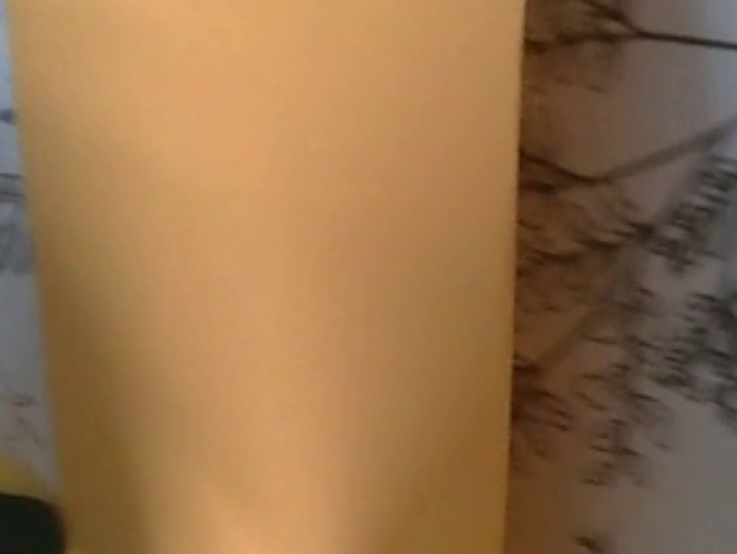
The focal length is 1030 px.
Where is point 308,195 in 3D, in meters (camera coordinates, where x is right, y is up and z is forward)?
(-0.006, 0.008, 0.101)

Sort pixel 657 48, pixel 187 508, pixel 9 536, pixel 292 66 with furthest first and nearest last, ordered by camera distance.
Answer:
pixel 9 536, pixel 187 508, pixel 292 66, pixel 657 48

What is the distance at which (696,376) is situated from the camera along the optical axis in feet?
0.268

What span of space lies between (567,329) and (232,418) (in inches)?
1.66

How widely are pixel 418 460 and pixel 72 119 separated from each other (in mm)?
64

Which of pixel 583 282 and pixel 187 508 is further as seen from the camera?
pixel 187 508

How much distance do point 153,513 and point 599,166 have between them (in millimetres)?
77

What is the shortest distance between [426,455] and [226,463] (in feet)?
0.094

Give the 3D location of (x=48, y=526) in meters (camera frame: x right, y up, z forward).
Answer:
(-0.050, -0.039, 0.157)

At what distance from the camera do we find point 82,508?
0.148 m

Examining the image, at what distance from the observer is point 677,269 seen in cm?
8.1

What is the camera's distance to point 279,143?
0.103 meters

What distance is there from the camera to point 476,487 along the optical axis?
0.313ft

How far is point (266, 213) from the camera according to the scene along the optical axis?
105 millimetres

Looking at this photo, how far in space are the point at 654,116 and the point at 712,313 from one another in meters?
0.016

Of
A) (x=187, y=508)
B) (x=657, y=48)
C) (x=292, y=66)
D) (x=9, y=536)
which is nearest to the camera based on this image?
(x=657, y=48)

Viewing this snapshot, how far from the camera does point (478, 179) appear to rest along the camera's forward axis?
0.292 feet

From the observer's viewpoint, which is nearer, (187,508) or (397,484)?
(397,484)

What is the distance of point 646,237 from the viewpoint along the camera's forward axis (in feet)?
0.271

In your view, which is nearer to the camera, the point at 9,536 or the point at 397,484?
the point at 397,484

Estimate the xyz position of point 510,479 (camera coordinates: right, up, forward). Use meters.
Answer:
(0.014, -0.019, 0.097)

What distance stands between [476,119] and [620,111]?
0.012 m

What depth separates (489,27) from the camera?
0.086 meters
